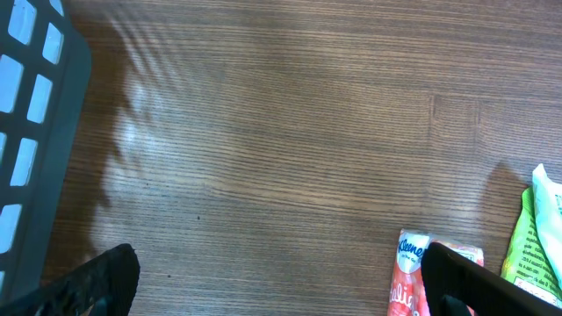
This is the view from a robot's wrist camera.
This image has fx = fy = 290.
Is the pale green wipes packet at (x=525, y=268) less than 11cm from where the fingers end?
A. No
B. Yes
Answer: A
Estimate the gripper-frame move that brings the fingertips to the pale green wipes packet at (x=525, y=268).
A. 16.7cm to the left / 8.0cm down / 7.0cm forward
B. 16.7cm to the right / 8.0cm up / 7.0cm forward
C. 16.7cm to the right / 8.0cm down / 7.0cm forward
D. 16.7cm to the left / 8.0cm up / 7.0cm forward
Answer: C
